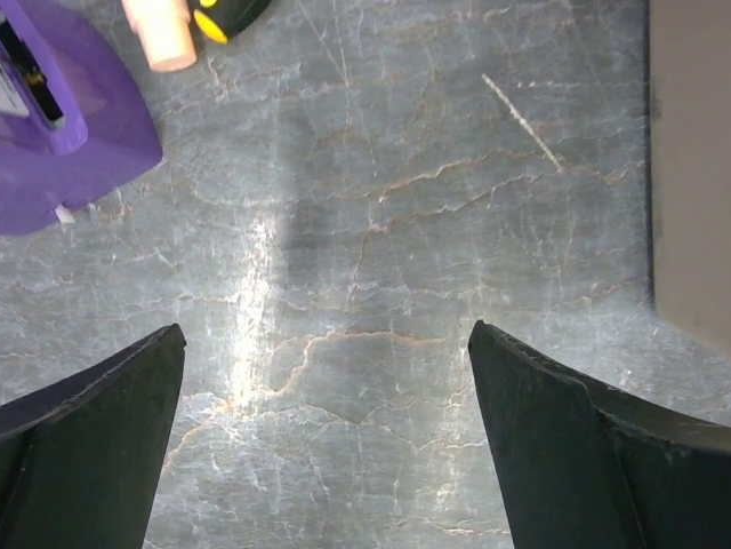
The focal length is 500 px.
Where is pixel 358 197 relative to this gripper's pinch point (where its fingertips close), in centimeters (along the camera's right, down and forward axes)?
(0.7, -6.2, 13.1)

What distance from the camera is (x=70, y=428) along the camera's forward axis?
3.16 inches

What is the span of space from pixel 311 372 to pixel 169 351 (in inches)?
6.54

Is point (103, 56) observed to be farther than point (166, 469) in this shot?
No

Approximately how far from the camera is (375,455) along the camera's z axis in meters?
0.30

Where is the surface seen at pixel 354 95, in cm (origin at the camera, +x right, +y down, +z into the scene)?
(-0.6, -9.8, 27.3)

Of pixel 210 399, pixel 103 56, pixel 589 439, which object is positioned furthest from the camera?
pixel 210 399

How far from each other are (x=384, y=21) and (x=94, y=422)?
0.825ft

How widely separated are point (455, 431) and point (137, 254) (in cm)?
21.5

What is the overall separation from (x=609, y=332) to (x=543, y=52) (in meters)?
0.16

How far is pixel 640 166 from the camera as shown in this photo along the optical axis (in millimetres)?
286

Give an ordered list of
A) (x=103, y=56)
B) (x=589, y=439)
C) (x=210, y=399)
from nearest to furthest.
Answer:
(x=589, y=439)
(x=103, y=56)
(x=210, y=399)

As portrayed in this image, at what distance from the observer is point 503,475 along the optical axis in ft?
0.41

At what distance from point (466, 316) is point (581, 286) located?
2.70 inches

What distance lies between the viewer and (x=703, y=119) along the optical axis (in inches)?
8.98

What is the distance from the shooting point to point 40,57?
201 mm

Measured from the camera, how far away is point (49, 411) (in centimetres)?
8.0

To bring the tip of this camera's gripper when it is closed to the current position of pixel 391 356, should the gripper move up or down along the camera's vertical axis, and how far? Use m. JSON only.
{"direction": "down", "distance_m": 0.029}

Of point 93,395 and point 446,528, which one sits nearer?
point 93,395

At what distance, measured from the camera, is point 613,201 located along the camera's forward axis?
288 millimetres

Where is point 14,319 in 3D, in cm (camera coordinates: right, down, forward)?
(-20.8, 2.7, 27.8)

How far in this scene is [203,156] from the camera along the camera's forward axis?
272 millimetres

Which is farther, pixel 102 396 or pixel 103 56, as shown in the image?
pixel 103 56

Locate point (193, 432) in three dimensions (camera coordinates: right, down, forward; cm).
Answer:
(-10.5, 9.6, 29.3)

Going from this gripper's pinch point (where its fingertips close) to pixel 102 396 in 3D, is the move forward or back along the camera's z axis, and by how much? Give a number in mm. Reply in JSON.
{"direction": "back", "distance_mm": 58}

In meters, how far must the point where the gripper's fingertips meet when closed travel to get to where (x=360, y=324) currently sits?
0.14

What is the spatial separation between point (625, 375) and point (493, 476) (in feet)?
0.32
